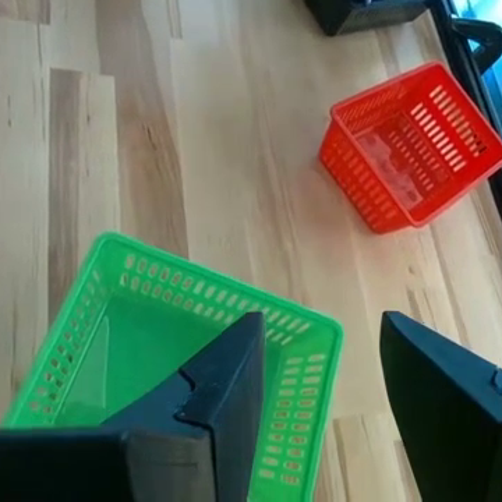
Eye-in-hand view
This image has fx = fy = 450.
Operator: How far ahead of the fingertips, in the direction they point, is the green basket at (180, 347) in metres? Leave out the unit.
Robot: 0.151
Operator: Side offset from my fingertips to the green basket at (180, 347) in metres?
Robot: left: 0.077
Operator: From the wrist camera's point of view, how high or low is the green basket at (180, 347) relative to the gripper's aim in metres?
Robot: down: 0.102
